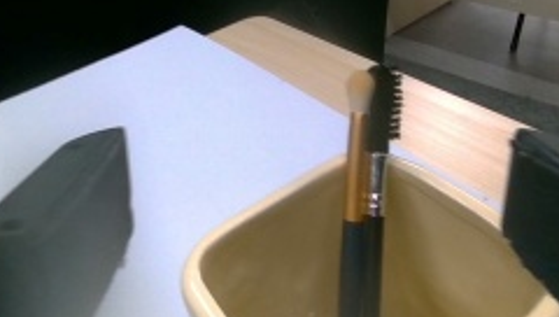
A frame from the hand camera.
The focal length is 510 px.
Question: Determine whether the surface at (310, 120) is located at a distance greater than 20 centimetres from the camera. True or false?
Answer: True.

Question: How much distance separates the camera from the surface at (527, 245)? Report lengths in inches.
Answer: 3.6 inches.

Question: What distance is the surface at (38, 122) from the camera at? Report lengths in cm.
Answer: 43.6 centimetres.

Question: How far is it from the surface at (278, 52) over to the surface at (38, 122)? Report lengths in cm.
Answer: 23.8 centimetres.

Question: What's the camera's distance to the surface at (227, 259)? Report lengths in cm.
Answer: 15.6 centimetres.

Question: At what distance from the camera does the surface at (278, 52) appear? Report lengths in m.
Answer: 0.518 metres.

